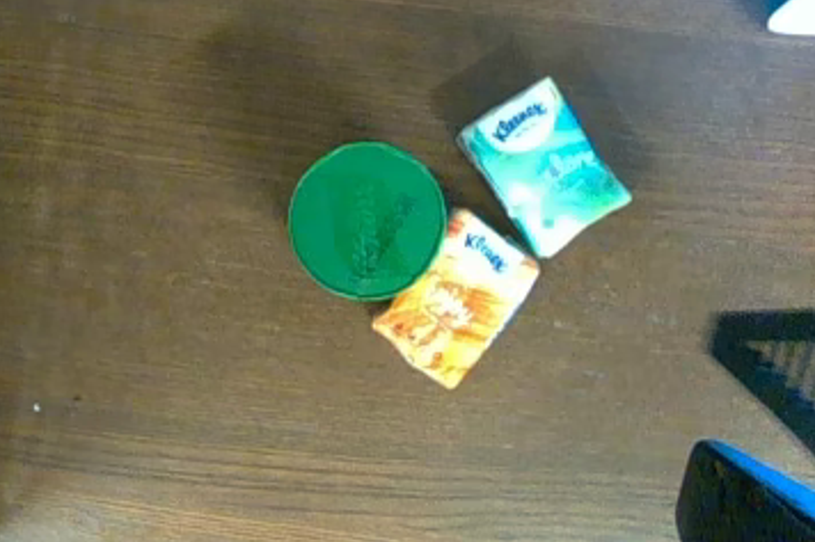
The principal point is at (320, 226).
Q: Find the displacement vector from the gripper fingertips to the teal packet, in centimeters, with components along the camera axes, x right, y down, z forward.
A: 10.2, -7.3, 26.5
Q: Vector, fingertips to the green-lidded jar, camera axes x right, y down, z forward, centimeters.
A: 2.2, -3.9, 21.5
